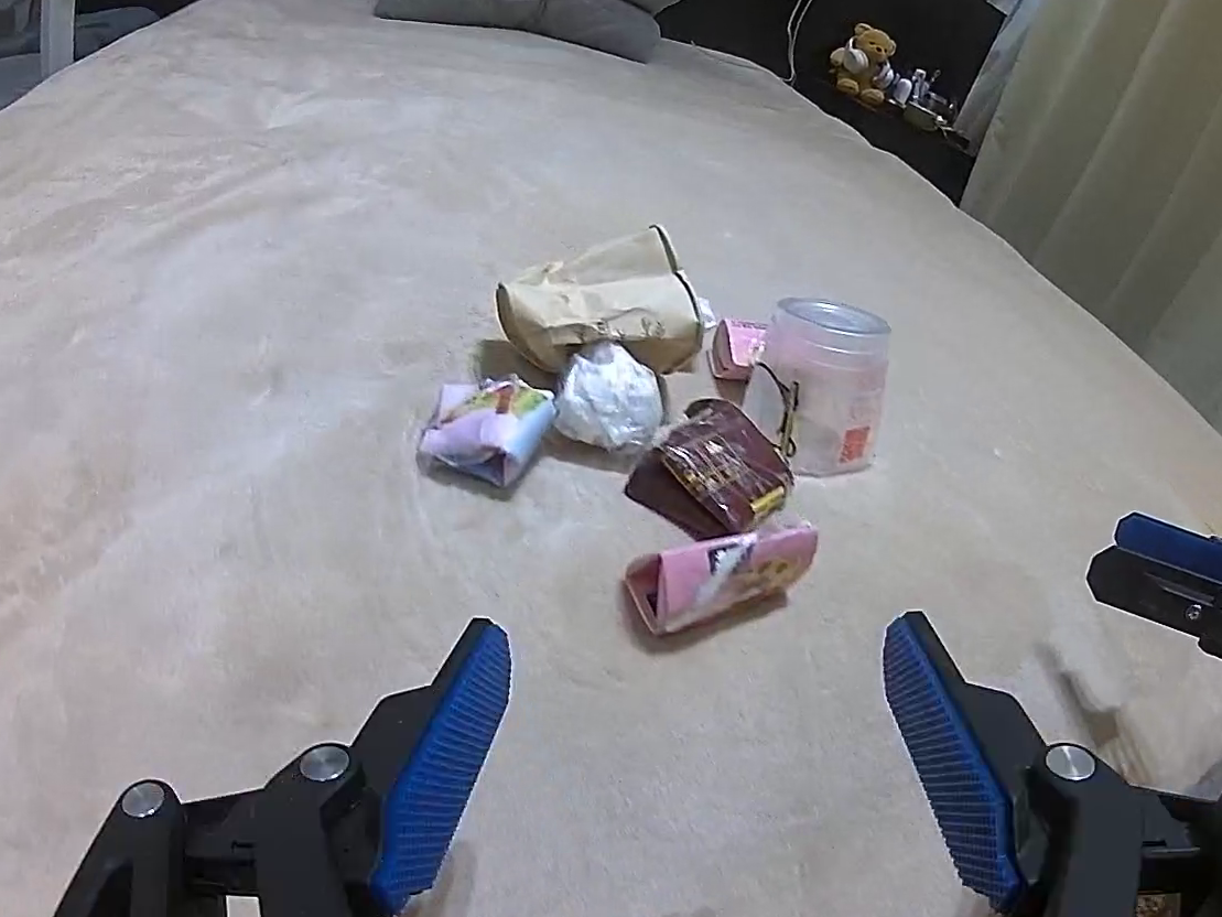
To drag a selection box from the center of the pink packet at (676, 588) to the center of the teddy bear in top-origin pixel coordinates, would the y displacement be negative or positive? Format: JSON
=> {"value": "negative"}
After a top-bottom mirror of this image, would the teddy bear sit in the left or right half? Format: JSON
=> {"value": "right"}
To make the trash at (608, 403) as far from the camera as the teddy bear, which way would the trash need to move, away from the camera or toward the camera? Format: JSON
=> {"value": "away from the camera"}
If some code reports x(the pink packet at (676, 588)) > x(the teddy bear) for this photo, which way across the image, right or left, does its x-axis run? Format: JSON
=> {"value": "left"}
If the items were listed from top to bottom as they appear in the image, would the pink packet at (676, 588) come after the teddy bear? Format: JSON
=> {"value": "yes"}
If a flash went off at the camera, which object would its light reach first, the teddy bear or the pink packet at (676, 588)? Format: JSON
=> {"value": "the pink packet"}
